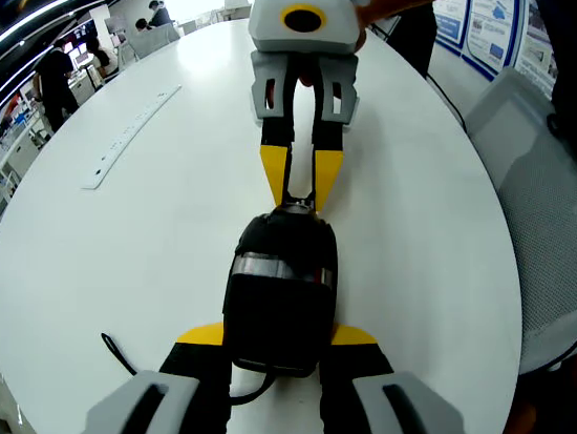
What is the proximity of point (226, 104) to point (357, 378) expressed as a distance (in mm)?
362

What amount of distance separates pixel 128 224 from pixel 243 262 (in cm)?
18.7

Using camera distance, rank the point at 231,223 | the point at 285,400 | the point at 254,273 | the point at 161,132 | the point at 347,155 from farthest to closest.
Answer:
1. the point at 161,132
2. the point at 347,155
3. the point at 231,223
4. the point at 285,400
5. the point at 254,273

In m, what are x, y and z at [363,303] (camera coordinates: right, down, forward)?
(0.057, 0.065, 0.152)

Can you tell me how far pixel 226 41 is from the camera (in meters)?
0.629

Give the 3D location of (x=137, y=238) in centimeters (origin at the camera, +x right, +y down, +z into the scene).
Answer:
(-15.0, 2.0, 18.3)

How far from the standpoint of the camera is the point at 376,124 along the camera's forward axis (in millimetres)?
273

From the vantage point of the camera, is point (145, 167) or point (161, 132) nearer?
point (145, 167)

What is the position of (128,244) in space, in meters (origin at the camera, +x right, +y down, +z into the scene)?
(-0.161, 0.027, 0.179)

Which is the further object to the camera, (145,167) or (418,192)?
(145,167)

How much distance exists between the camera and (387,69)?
0.422m

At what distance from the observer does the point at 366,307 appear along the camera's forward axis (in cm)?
15.0

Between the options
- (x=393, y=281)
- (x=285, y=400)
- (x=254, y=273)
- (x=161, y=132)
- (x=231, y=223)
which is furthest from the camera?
(x=161, y=132)

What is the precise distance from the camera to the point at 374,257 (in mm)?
171

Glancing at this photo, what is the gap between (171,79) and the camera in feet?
1.380

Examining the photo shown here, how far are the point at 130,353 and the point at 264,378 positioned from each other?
0.383 feet

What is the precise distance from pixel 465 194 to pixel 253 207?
251mm

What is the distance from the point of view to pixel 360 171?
0.223 metres

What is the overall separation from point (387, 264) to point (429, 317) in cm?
6.1

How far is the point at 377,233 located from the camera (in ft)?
0.602

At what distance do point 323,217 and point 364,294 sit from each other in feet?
0.247

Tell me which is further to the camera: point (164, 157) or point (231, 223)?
point (164, 157)

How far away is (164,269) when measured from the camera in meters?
0.167
